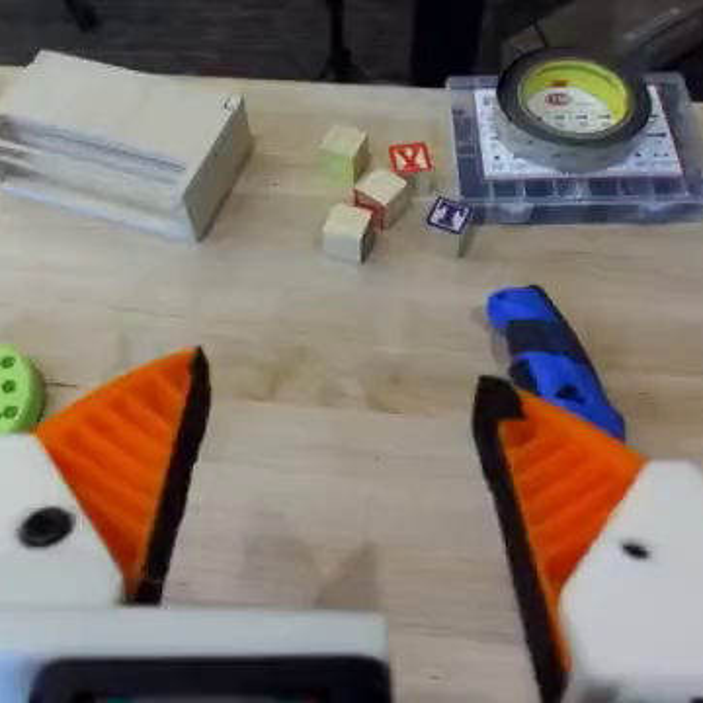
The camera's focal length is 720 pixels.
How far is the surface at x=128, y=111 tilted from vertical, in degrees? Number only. 90
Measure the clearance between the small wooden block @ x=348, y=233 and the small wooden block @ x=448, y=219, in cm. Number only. 3.8
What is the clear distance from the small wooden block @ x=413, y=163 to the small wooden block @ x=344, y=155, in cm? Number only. 1.9
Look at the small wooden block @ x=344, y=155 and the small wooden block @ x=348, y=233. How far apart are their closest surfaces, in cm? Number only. 4.6
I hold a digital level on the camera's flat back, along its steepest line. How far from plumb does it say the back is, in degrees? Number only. 61
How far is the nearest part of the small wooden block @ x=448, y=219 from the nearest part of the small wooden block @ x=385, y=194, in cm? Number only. 2.4
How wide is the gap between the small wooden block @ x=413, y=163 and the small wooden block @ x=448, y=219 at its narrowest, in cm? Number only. 2.9
